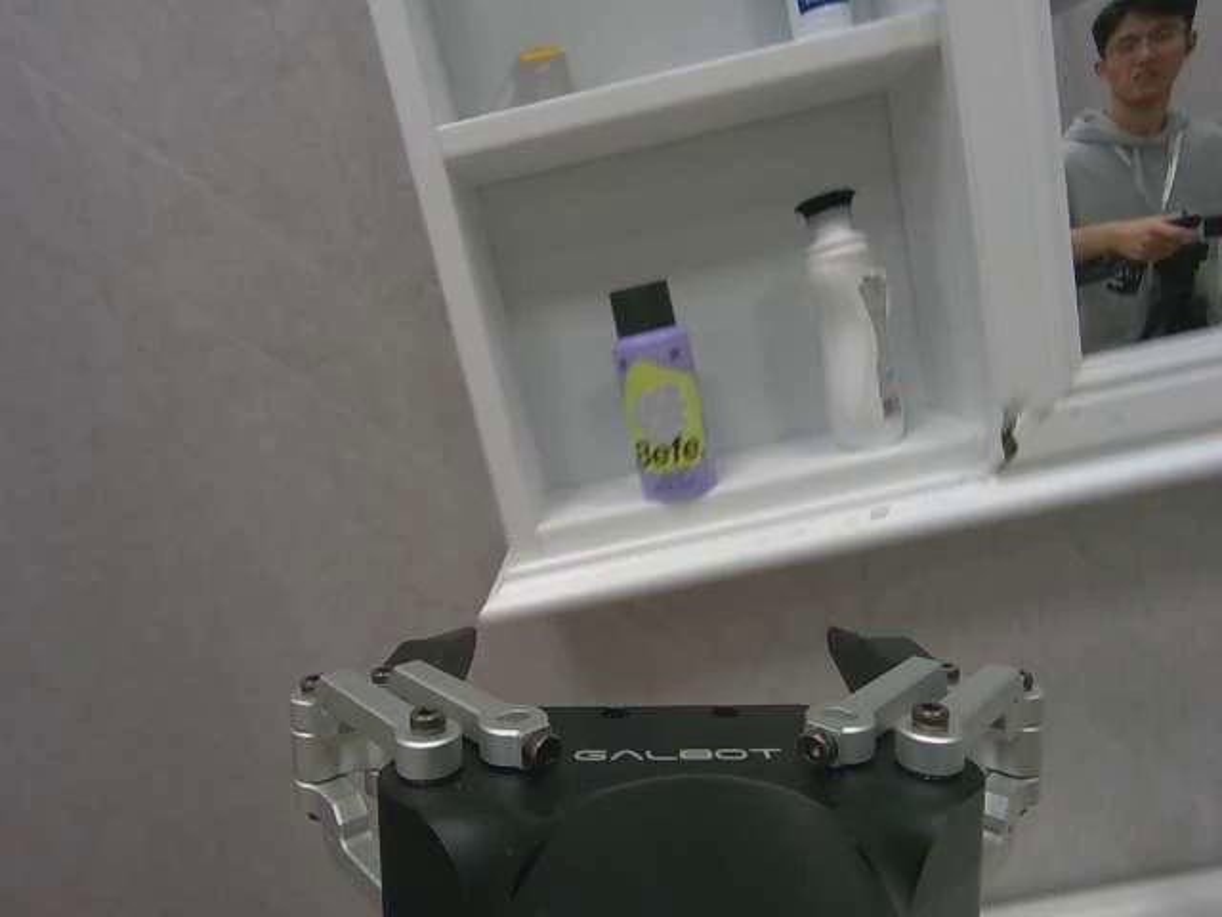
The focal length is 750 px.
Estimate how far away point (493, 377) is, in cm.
40.8
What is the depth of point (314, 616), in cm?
54.9
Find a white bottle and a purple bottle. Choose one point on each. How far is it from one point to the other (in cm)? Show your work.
White bottle: at (846, 272), depth ≈ 41.4 cm
Purple bottle: at (663, 409), depth ≈ 41.1 cm
Gap in the image plane ≈ 12.7 cm
Depth gap = 41.4 - 41.1 = 0.3 cm
Total distance = √(gap in the image plane² + depth gap²) = √(12.7² + 0.3²) = 12.7 cm
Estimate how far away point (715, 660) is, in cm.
54.8
